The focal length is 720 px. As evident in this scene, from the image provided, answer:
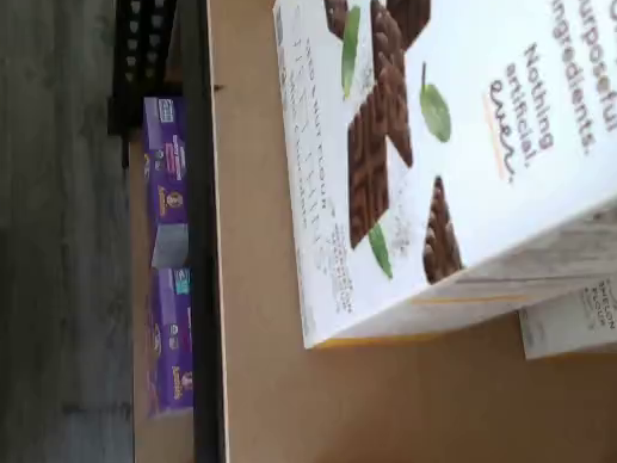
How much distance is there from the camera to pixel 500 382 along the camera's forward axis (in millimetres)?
284

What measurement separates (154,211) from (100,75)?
0.400 meters

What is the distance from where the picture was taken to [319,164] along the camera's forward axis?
23.9 centimetres

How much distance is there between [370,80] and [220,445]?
0.148m

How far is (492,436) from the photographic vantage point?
10.88 inches

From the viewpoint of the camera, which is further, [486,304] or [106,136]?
[106,136]

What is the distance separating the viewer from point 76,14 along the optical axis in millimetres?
1070

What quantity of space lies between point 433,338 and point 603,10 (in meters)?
0.190

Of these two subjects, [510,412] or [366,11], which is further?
[510,412]

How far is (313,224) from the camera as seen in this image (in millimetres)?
248

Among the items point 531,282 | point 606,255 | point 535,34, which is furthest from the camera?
point 531,282

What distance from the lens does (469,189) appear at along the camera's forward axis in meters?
0.144

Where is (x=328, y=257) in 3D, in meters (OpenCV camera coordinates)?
(0.007, 0.008, 0.233)

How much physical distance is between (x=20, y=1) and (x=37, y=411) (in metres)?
0.575

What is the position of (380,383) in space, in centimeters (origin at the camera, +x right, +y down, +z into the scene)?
(2.7, 5.8, 27.1)

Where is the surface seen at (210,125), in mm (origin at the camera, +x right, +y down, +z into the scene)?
(-40, -43, 296)

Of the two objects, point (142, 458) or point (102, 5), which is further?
point (102, 5)

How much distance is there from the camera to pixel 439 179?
0.510ft

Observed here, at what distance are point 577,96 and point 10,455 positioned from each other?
91.5 cm

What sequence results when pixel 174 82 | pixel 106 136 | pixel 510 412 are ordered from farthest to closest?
pixel 106 136
pixel 174 82
pixel 510 412

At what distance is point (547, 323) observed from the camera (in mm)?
276

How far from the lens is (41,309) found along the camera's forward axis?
3.078ft
